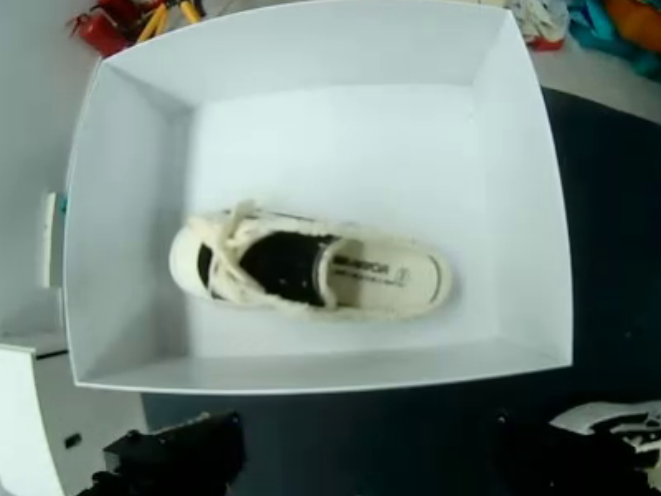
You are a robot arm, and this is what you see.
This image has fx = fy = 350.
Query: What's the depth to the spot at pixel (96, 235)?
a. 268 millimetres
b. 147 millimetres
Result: a
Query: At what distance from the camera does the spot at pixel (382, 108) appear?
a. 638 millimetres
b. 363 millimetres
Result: b
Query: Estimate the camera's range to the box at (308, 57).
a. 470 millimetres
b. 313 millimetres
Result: b
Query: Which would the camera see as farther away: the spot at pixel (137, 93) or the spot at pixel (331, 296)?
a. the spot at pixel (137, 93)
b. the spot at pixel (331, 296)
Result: a
